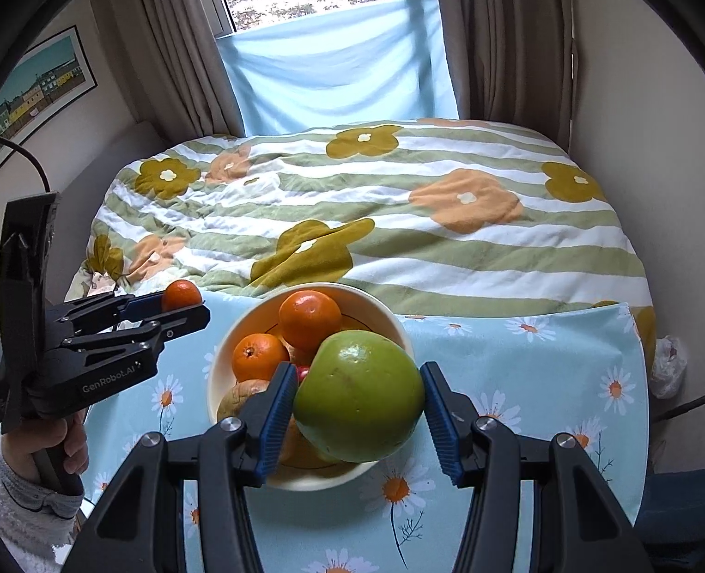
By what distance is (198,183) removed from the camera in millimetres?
1024

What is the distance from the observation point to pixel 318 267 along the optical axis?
593 mm

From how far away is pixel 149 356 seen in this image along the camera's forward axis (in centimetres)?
11.7

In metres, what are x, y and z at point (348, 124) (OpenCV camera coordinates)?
(-0.018, -0.681, 1.058)

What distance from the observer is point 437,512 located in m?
0.169

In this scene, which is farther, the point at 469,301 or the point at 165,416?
the point at 469,301

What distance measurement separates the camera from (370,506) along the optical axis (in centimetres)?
18.4

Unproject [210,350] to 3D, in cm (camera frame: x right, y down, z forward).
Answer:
(-17.6, 7.8, 31.4)

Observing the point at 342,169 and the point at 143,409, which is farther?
the point at 342,169

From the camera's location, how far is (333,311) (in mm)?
259

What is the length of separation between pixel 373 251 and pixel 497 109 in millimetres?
1011

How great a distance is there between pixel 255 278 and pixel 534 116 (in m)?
1.307

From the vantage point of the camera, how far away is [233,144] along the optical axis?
1184mm

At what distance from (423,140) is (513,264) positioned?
56.4cm

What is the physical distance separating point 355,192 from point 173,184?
2.683 ft

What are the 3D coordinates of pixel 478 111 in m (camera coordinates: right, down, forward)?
(0.576, -0.813, 1.030)

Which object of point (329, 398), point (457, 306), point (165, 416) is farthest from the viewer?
point (457, 306)

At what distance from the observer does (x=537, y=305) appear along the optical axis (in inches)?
17.32

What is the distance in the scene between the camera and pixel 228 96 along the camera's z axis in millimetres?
1150

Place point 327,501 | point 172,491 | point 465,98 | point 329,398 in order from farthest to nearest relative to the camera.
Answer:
point 465,98, point 327,501, point 329,398, point 172,491

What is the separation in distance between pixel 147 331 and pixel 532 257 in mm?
628

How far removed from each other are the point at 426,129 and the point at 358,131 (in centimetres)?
25.7

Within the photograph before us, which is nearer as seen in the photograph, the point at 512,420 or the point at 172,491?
the point at 172,491
